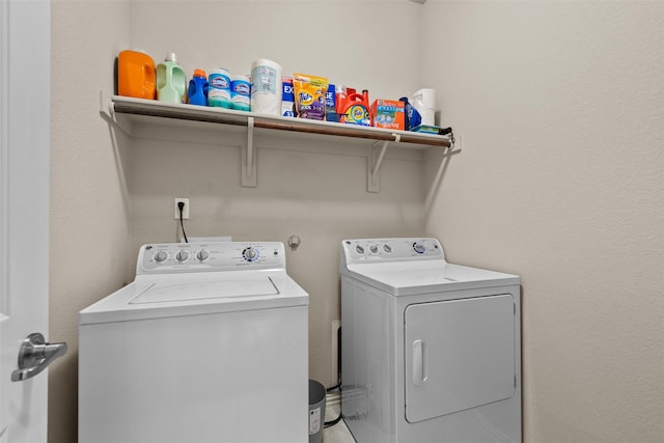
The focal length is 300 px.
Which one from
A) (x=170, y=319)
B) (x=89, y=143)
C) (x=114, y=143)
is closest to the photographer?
(x=170, y=319)

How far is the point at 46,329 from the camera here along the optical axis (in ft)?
1.97

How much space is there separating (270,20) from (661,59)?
1828mm

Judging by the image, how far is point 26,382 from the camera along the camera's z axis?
534 millimetres

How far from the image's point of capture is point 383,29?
2.11 m

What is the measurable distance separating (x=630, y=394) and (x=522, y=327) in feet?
1.37

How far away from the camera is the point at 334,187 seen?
196 cm

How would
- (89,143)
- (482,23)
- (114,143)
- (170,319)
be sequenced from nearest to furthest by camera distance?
(170,319), (89,143), (114,143), (482,23)

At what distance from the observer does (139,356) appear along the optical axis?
91 centimetres

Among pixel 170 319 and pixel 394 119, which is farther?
pixel 394 119

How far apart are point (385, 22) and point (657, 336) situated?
7.32 ft

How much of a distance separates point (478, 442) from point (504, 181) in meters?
1.23

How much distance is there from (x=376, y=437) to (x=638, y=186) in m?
1.43

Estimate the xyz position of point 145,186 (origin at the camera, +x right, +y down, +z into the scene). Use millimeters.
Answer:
(-1008, -191, 1613)

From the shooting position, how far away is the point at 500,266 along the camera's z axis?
155cm

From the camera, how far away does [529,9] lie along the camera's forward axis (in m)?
1.39

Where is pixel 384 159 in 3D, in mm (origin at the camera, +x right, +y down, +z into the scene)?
(367, -436, 2086)

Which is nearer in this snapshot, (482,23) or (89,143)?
(89,143)

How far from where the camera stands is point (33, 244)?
556mm

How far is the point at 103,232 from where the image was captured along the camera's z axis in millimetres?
1251

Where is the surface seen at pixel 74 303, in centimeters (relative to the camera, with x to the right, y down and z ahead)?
(-91, 29, 105)

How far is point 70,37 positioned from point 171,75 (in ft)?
1.48

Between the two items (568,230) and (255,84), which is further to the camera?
(255,84)
